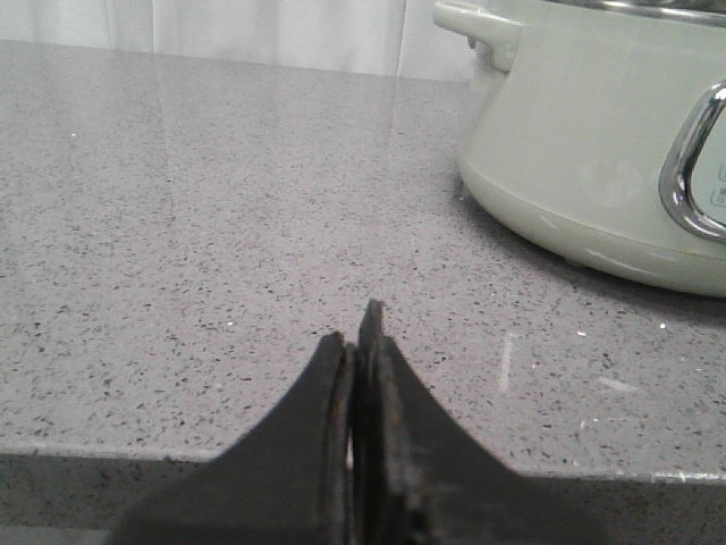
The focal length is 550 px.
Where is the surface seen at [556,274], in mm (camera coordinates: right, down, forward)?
(105, 15, 305)

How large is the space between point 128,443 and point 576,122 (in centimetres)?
23.2

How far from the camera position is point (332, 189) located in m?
0.385

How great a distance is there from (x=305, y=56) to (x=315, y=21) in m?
0.046

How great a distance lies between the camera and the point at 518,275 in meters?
0.300

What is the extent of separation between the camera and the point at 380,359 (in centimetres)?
10.8

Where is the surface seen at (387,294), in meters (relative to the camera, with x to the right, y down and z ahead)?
(0.011, 0.023, 0.272)

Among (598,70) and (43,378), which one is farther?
(598,70)

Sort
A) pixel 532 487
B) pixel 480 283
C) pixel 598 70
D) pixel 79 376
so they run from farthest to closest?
pixel 480 283
pixel 598 70
pixel 79 376
pixel 532 487

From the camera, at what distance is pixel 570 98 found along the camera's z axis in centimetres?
26.6

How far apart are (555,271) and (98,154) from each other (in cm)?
32.1

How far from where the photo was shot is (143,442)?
0.181m

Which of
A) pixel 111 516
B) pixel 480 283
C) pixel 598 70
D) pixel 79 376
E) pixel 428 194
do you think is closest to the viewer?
pixel 111 516

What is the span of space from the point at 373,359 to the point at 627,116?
198mm

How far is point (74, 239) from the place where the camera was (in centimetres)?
29.3

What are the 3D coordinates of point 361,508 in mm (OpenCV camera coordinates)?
(0, 47, 101)

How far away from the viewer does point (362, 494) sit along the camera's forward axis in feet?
0.332

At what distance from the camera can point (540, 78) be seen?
0.277 metres

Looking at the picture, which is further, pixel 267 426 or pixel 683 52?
pixel 683 52

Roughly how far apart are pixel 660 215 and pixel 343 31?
56.5cm

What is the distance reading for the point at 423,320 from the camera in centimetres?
25.4

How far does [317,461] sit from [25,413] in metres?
0.163
